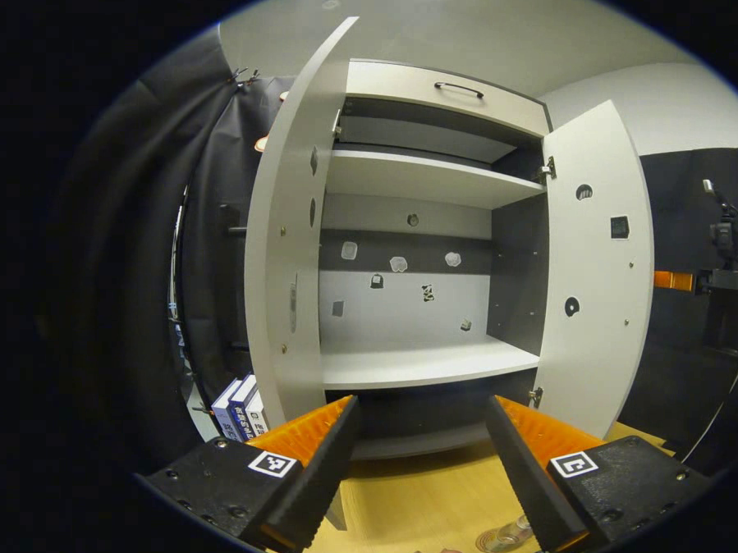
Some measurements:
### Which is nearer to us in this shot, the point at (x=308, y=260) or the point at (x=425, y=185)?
The point at (x=308, y=260).

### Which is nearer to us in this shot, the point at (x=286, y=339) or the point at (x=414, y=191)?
The point at (x=286, y=339).

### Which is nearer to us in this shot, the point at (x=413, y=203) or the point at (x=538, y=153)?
The point at (x=538, y=153).

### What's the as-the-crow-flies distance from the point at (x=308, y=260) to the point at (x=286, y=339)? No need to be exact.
About 13 centimeters.

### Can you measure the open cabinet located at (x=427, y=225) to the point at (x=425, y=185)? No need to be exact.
About 16 centimeters.

